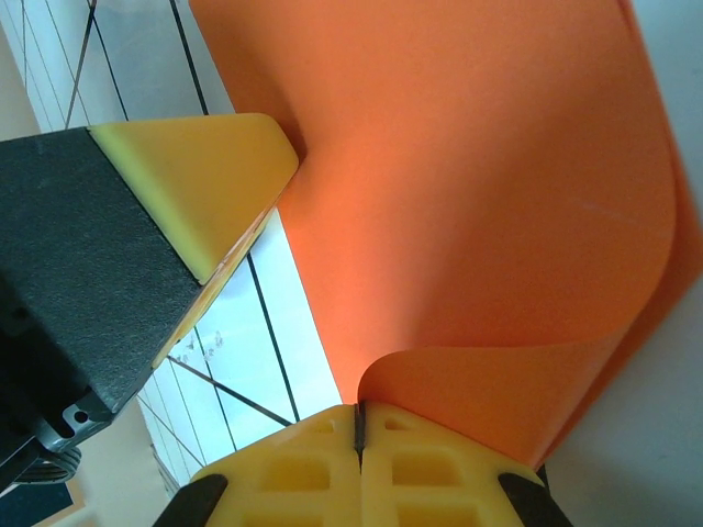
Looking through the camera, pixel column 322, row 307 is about 123 millimetres away.
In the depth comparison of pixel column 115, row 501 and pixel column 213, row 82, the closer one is pixel column 213, row 82.
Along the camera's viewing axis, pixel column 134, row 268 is 81 millimetres out.
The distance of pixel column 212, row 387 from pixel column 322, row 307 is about 157 millimetres.
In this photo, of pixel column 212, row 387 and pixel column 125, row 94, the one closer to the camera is pixel column 125, row 94.
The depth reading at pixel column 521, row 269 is 70 millimetres.
